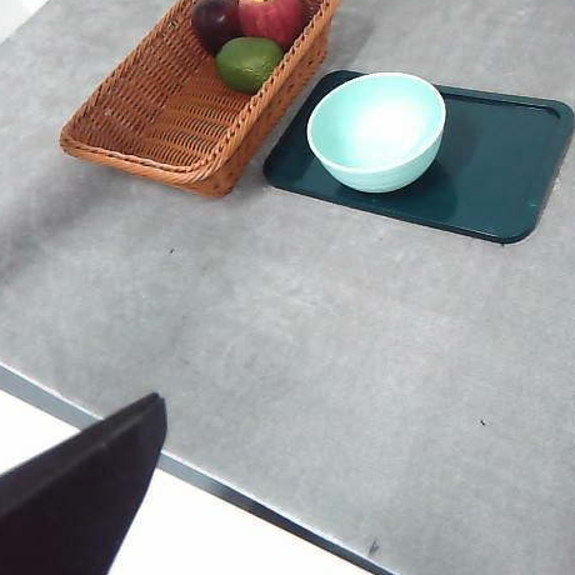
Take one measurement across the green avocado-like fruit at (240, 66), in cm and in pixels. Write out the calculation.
True size ≈ 6.2 cm
Edge pixels: (226, 84), (265, 37)
Apparent size = √((265 - 226)² + (84 - 37)²) = 61 px
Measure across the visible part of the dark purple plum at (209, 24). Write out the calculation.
True size ≈ 5.3 cm
Edge pixels: (195, 33), (236, 9)
Apparent size = √((236 - 195)² + (33 - 9)²) = 48 px
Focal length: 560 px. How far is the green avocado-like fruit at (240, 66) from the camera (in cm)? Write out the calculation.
Distance = focal length × true size / apparent size = 560 × 6.2 / 61 = 56.9 cm
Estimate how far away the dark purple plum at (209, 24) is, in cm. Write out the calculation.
Distance = focal length × true size / apparent size = 560 × 5.3 / 48 = 61.8 cm
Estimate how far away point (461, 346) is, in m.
0.420
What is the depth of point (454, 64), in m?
0.589
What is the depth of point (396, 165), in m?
0.449
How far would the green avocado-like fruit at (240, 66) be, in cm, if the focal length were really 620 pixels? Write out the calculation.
Distance = focal length × true size / apparent size = 620 × 6.2 / 61 = 63.0 cm
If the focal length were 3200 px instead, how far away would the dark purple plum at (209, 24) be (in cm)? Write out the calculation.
Distance = focal length × true size / apparent size = 3200 × 5.3 / 48 = 353.3 cm
